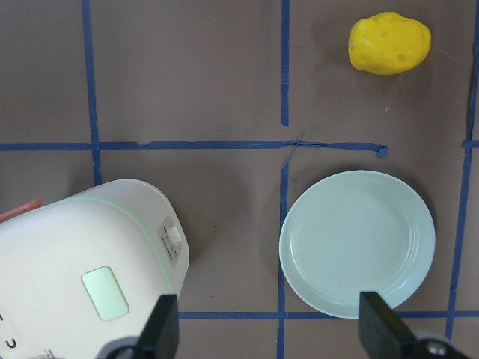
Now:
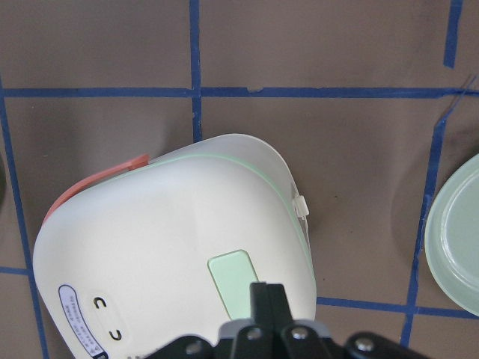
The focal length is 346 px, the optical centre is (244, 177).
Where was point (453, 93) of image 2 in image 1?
[291, 144]
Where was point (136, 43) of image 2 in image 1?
[43, 107]
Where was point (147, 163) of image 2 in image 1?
[41, 205]
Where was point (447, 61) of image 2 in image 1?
[283, 122]
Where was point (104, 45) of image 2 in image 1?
[15, 109]
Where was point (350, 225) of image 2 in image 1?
[227, 248]
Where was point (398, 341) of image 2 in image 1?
[275, 343]
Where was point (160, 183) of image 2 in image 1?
[45, 220]
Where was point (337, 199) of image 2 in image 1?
[215, 228]
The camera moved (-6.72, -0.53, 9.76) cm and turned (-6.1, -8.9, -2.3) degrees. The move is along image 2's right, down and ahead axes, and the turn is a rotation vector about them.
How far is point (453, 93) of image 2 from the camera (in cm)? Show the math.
Match in image 1: (291, 144)
Lens distortion: small
With the camera's turn undone = (291, 144) rotated by (6.1, 8.9, 2.3) degrees = (351, 108)
Disparity in x = 351 - 453 = -102 px
Pixels from centre = 351 - 244 = 107 px
Depth = (focal length * move right - pixels from centre * move ahead) / disparity = (346 * (-6.72) - 107 * 9.76) / (-102) = (-2325.12 - 1044.32) / (-102) = -3369.44 / (-102) = 33.0 cm
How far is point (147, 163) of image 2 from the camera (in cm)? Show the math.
Match in image 1: (41, 205)
Lens distortion: small
With the camera's turn undone = (41, 205) rotated by (6.1, 8.9, 2.3) degrees = (108, 161)
Disparity in x = 108 - 147 = -39 px
Pixels from centre = 108 - 244 = -136 px
Depth = (focal length * move right - pixels from centre * move ahead) / disparity = (346 * (-6.72) - (-136) * 9.76) / (-39) = (-2325.12 - (-1327.36)) / (-39) = -997.76 / (-39) = 25.6 cm
